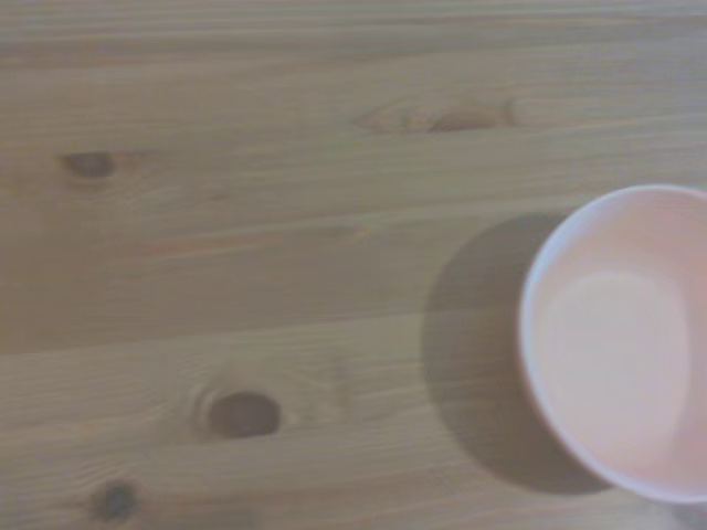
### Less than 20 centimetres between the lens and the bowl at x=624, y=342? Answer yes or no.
No.

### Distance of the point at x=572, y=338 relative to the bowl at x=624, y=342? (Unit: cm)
2.5 centimetres.

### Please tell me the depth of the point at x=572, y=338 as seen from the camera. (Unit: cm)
32.2 centimetres.

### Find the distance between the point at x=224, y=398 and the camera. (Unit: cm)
30.0 centimetres.

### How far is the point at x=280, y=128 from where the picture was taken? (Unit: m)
0.342 metres.

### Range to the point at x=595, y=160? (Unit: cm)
35.6 centimetres.

